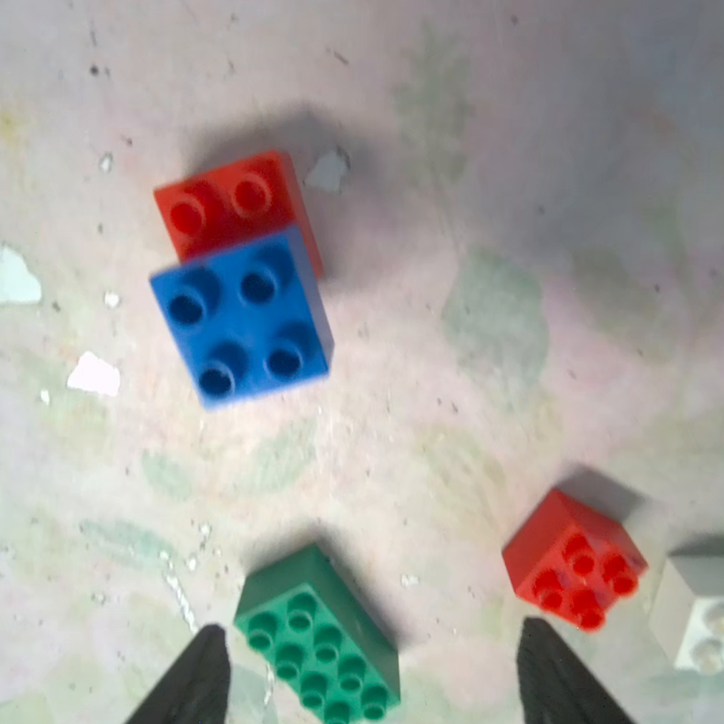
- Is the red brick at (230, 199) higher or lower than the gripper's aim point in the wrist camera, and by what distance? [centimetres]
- A correction of 7.0 cm up.
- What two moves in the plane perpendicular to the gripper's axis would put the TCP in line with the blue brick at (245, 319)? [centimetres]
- Move the gripper 2.7 cm left and 4.8 cm up.
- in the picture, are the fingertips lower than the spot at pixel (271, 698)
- No.
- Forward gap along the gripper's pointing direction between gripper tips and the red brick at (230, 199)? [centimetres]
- 5.2 cm forward.
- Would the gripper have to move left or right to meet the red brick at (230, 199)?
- Left, as far as I can tell.
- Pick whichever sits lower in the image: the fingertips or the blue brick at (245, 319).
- In the image, the fingertips appear lower than the blue brick at (245, 319).
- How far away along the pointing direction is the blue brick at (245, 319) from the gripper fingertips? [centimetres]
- 3.8 cm or so.
